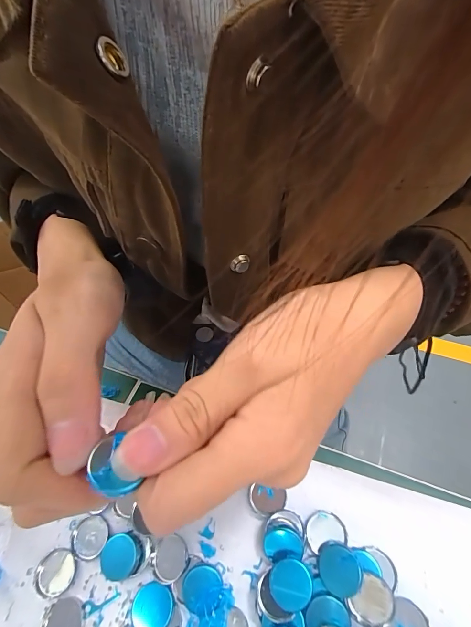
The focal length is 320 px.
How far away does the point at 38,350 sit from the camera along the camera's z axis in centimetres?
11.3

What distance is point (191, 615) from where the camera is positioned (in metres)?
0.143

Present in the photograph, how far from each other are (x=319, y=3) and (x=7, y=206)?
25.7 cm

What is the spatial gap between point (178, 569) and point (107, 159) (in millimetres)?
189

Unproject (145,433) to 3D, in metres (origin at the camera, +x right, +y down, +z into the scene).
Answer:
(-0.029, 0.038, 0.102)

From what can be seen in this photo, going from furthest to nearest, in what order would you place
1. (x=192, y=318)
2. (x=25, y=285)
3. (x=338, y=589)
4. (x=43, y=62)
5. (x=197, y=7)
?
(x=25, y=285)
(x=192, y=318)
(x=338, y=589)
(x=197, y=7)
(x=43, y=62)

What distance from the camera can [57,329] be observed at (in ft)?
0.373

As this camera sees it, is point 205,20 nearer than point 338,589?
Yes

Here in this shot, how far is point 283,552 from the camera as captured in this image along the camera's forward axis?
6.00 inches

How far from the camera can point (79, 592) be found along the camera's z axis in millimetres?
152

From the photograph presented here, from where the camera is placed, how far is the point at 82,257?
0.160 metres

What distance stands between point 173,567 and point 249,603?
0.039 metres

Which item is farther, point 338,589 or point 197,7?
point 338,589

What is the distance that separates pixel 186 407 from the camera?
106 millimetres

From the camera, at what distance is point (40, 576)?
6.12 inches

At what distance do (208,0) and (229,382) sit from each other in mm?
134

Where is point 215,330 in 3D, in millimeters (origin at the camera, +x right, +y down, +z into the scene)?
(-18, 16, 298)

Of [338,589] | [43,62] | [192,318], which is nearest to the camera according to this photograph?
[43,62]

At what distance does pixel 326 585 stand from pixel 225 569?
0.046m

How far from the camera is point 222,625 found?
0.140 m

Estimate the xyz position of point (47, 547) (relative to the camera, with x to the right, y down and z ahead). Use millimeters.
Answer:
(-95, 118, 163)

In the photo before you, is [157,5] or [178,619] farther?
[178,619]

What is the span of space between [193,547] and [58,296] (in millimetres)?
136
